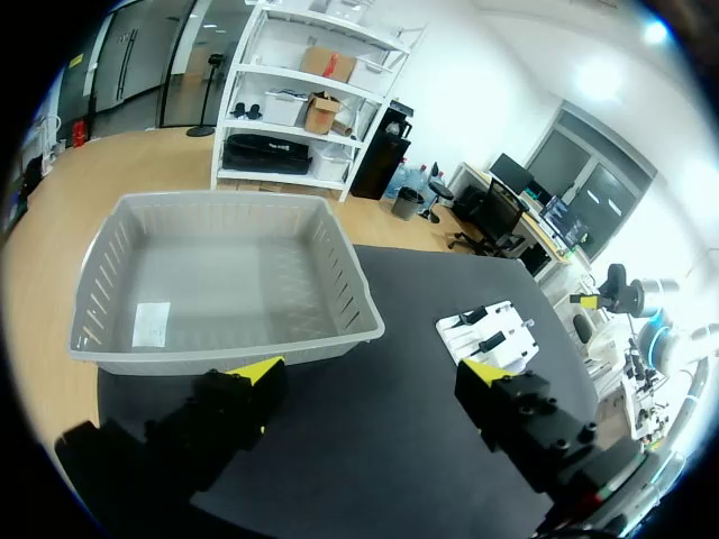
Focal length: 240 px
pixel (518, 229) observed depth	2.2 m
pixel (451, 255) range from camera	0.6 m
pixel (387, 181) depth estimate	2.2 m
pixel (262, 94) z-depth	1.3 m
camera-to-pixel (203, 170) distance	1.6 m
